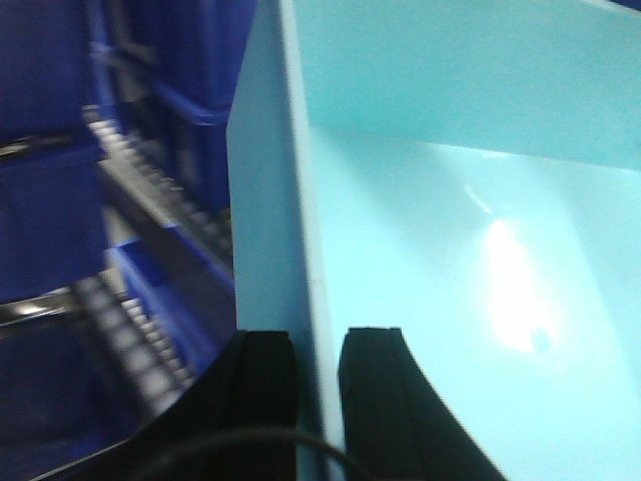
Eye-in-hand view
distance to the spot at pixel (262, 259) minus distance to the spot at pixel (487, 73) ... -60mm.
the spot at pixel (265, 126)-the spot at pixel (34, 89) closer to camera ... The spot at pixel (265, 126).
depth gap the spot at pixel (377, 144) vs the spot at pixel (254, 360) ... 144mm.
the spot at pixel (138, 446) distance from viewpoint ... 69mm.
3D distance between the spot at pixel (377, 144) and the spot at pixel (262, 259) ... 115mm.
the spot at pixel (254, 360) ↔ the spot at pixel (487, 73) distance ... 164mm.
